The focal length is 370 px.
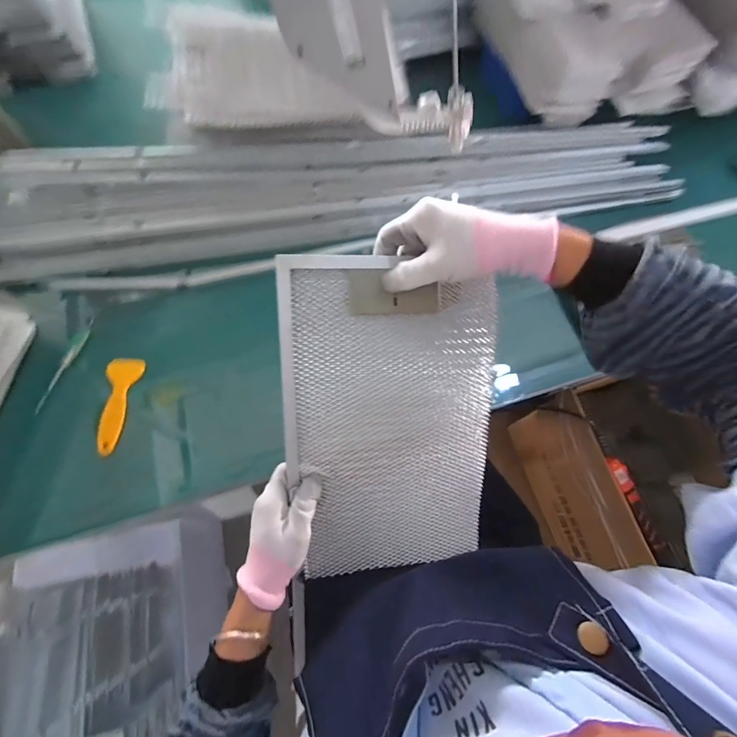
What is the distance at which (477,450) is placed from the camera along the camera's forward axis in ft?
1.311

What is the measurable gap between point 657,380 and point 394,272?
24.6cm

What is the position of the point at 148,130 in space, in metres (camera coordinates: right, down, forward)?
(-0.411, -0.443, 0.696)

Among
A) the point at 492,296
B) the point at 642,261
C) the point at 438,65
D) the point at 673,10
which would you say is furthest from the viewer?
the point at 438,65

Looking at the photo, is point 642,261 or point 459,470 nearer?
point 642,261

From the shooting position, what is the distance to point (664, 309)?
10.98 inches

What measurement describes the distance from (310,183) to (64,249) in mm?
394

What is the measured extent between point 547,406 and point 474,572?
2.105 feet

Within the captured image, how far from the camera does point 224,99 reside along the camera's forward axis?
534 mm

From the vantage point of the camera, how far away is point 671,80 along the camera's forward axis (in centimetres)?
65.9

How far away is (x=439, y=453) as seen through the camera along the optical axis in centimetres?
39.9

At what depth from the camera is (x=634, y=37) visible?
65.0 cm

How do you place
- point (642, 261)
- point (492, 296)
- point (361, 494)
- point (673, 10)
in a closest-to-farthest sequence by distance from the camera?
point (642, 261) < point (492, 296) < point (361, 494) < point (673, 10)

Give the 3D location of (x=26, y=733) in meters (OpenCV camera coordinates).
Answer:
(-0.415, 0.443, 0.453)

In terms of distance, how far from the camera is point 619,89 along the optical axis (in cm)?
66.4

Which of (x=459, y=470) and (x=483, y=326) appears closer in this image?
(x=483, y=326)

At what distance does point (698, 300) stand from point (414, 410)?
0.784 feet

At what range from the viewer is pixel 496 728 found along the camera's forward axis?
19.6cm

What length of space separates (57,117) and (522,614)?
1.083 m

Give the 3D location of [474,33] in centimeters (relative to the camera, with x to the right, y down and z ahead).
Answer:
(22.7, -72.1, 80.2)

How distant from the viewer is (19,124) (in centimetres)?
72.0

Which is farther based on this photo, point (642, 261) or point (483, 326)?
point (483, 326)

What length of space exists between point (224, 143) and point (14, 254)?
0.366m
